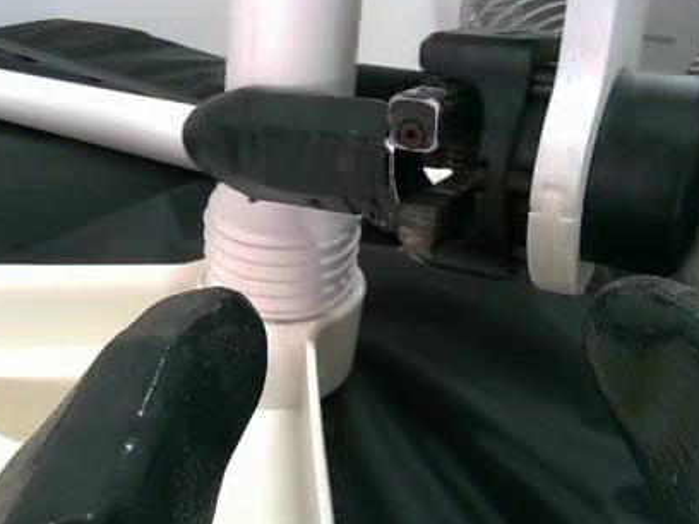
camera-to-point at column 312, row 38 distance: 0.165 m
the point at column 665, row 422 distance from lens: 0.079 m
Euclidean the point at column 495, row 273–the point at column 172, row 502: 0.106 m
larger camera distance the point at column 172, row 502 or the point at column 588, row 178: the point at column 588, row 178
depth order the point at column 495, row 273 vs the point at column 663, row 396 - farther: the point at column 495, row 273
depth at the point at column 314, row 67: 0.169 m
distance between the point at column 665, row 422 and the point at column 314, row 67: 0.120 m
